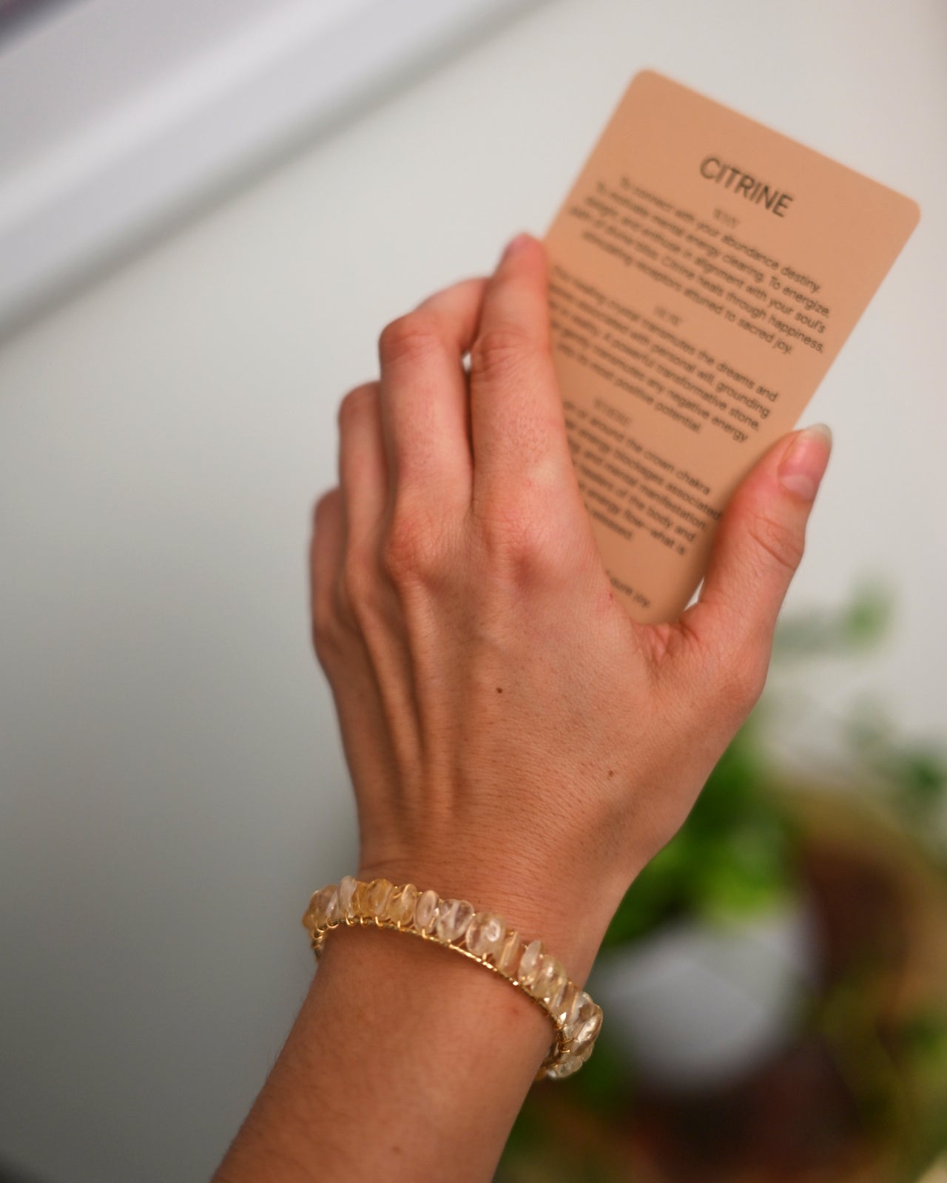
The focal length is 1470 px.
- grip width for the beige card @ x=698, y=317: 6.7cm
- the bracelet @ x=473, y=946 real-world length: 6.0cm
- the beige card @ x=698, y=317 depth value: 33.3cm
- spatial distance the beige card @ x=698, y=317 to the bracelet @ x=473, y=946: 14.8cm
